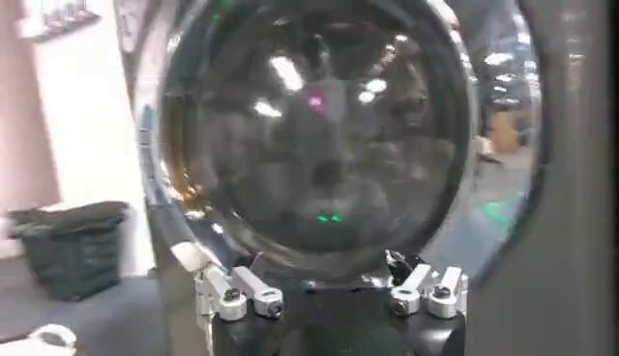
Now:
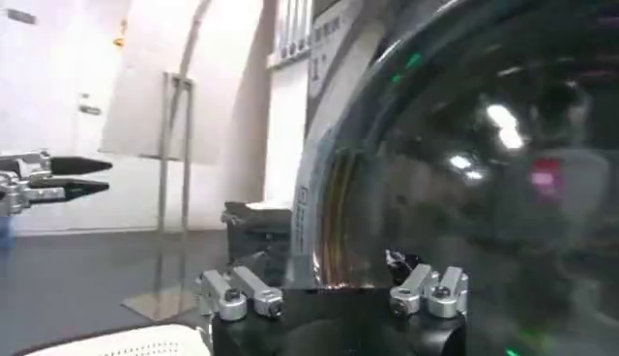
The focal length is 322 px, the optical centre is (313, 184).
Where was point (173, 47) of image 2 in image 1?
out of view
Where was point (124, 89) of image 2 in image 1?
out of view
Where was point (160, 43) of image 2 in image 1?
out of view
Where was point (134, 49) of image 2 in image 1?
out of view
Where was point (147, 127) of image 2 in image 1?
out of view
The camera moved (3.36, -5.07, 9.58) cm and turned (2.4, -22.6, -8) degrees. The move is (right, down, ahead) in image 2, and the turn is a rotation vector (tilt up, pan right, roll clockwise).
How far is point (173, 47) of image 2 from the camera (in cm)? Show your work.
Match in image 1: out of view, so can't triangulate
Depth by eye ~ 141.7 cm
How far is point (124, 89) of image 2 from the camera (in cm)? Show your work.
Match in image 1: out of view, so can't triangulate
Depth by eye ~ 132.0 cm
